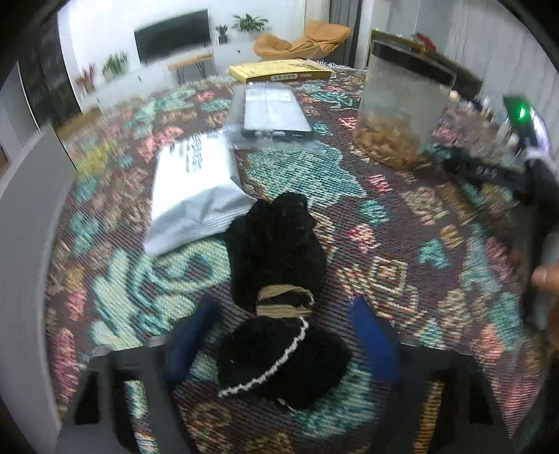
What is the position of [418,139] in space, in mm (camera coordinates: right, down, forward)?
(128, -95, 157)

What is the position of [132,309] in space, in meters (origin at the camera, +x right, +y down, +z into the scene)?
(-0.099, 0.046, 0.113)

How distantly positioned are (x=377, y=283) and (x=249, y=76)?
377 millimetres

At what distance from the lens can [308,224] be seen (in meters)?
0.11

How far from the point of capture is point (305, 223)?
0.360ft

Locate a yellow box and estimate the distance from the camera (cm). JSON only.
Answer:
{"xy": [283, 70], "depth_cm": 31.4}

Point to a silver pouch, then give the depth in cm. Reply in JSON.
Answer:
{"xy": [192, 188], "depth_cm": 13.3}

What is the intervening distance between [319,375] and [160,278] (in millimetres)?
114

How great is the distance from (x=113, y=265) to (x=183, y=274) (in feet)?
0.22

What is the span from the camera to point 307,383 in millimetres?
73

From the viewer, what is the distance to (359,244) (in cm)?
14.1

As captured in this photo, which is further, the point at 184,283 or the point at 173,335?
the point at 184,283

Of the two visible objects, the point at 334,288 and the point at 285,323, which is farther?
the point at 334,288

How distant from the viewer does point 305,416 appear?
0.283ft

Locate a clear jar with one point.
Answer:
(401, 108)

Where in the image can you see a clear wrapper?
[273, 111]

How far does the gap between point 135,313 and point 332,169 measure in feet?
0.63

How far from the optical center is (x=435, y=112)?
0.13m

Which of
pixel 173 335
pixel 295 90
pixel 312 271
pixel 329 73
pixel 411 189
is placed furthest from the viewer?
pixel 329 73

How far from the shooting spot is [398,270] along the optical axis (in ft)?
0.43

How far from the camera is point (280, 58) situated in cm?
127.8

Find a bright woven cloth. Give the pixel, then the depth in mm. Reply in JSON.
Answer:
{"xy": [384, 217], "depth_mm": 155}
